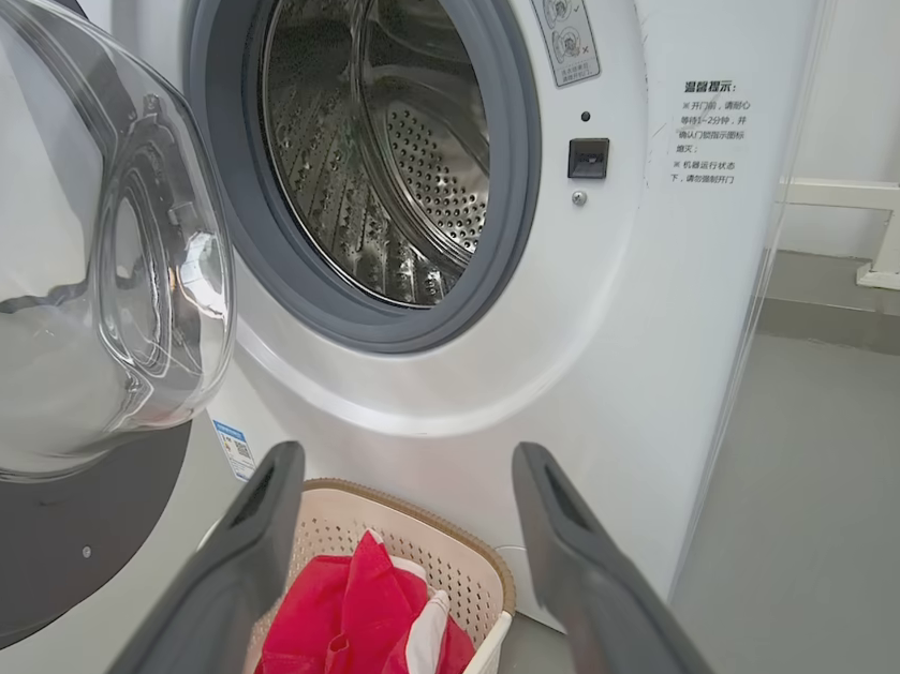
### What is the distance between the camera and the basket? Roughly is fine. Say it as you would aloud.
Twenty-four inches

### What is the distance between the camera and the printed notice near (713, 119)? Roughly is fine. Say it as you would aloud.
Ten inches

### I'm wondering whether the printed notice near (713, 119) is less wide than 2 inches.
Yes

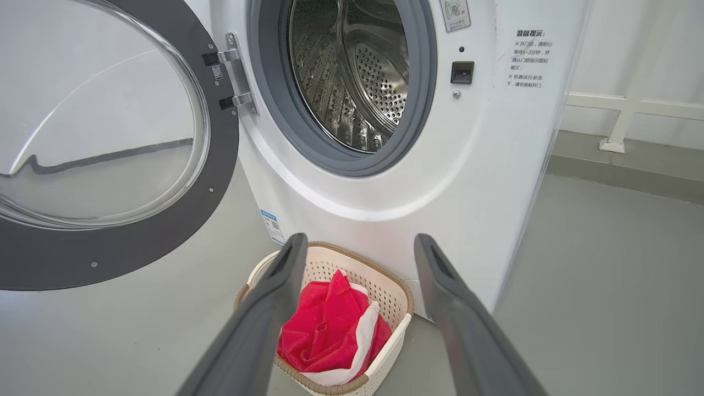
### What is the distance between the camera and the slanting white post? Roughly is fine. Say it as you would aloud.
Thirty-five inches

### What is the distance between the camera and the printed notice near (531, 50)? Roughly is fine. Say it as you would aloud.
Nine inches

